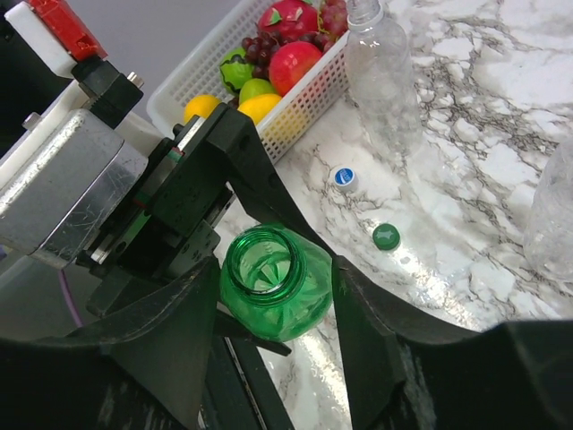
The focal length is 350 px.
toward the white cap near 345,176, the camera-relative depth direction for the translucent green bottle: farther
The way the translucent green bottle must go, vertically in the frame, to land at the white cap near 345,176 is up.
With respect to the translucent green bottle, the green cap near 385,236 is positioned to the right in the frame.
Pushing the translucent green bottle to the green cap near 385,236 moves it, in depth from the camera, farther
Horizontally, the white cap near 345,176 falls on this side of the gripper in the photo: right
